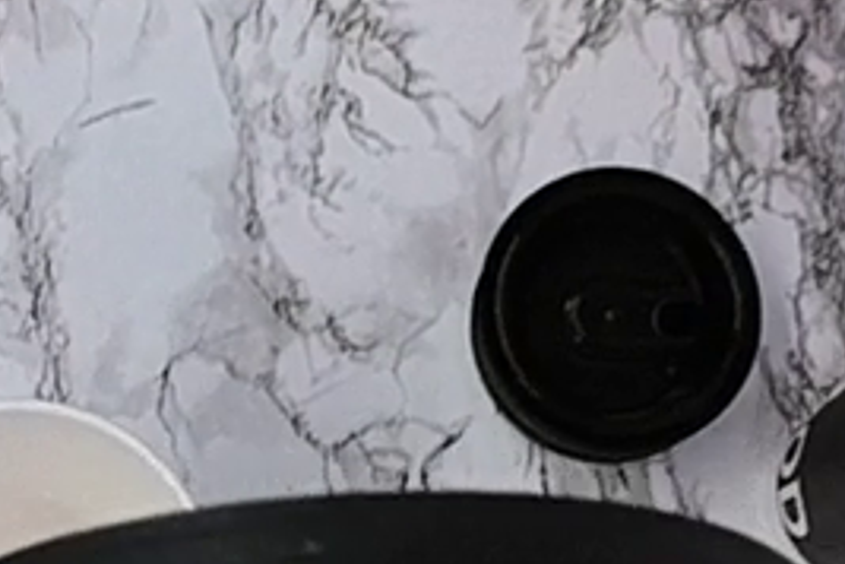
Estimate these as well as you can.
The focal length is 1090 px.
For my lab report, what is the width of the black lid near x=615, y=312, in cm? 8.7
I want to know how far the marble is from the camera. (in cm) 39.5
distance camera the black lid near x=615, y=312
(in cm) 34.5
